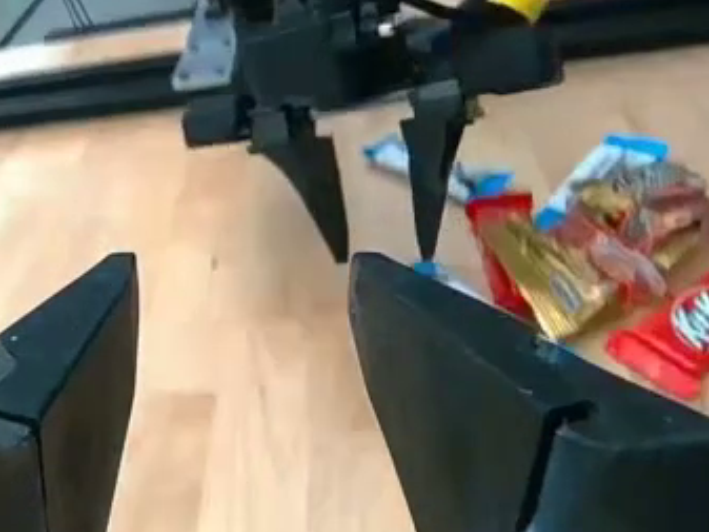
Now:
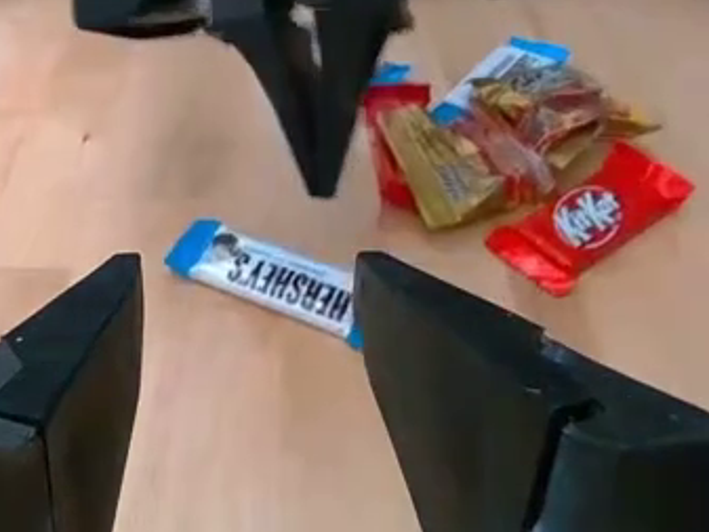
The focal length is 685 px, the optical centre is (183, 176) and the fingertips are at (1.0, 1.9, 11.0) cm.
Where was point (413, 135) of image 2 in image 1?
[519, 244]
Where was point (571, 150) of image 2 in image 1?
[676, 250]
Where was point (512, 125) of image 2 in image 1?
[614, 228]
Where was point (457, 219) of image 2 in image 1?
[575, 327]
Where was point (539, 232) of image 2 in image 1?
[659, 335]
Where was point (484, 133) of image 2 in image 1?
[588, 238]
